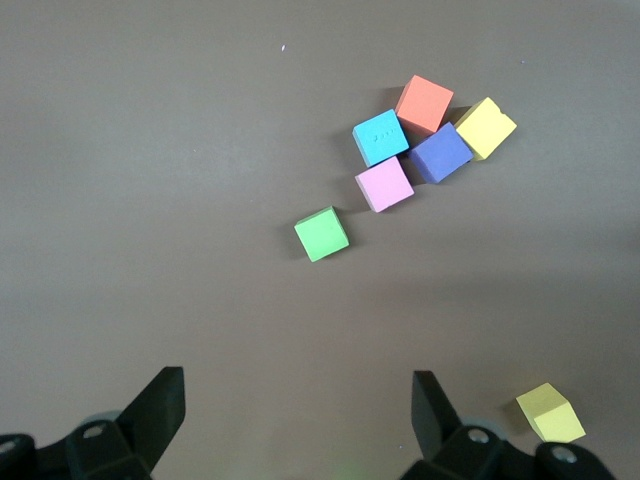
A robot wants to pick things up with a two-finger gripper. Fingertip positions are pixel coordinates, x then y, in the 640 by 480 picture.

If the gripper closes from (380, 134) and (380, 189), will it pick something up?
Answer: No

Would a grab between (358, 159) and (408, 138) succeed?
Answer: Yes

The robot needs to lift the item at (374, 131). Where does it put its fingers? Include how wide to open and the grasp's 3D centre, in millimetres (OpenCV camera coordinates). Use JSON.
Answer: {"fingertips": [[354, 155], [406, 169]], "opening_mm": 80, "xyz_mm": [85, -121, 574]}

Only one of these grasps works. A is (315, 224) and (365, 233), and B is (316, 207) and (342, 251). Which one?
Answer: B

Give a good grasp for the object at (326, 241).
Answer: [[298, 244], [346, 221]]

